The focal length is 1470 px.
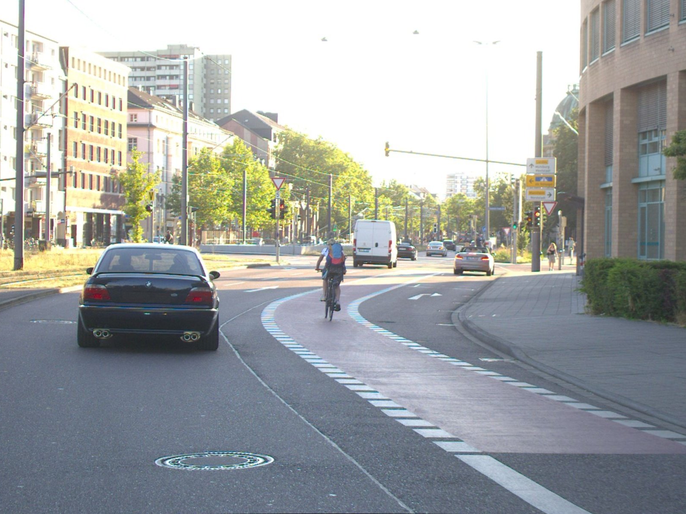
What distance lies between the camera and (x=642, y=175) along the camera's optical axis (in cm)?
5156

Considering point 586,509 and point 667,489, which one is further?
point 667,489

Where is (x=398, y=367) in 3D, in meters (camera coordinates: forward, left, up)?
(17.16, -0.64, -1.29)

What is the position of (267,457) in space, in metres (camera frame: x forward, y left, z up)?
(9.87, 0.51, -1.34)

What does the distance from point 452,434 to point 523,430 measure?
0.69 metres

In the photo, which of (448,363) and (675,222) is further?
(675,222)

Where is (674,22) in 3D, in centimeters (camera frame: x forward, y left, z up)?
(4804, -1083, 763)

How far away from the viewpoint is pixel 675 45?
47428 millimetres

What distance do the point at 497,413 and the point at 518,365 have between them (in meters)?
5.94

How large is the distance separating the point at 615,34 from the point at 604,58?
9.01 ft

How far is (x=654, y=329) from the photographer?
23.4 metres

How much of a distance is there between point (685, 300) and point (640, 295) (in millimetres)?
1718

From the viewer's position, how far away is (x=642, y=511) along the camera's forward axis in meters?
8.15

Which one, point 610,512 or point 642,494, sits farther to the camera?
point 642,494

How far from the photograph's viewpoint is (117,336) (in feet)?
59.6

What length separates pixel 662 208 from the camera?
50.7 m

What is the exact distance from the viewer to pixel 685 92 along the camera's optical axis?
46.6 meters

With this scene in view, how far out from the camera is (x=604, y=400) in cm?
1425

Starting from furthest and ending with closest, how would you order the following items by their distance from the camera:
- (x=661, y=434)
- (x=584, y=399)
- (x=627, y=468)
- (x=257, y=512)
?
(x=584, y=399) > (x=661, y=434) > (x=627, y=468) > (x=257, y=512)

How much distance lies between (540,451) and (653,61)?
40.9 meters

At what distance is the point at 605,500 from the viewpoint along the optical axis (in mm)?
8459

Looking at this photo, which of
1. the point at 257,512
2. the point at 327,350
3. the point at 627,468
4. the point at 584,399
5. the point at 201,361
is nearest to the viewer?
the point at 257,512

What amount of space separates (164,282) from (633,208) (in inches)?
1410
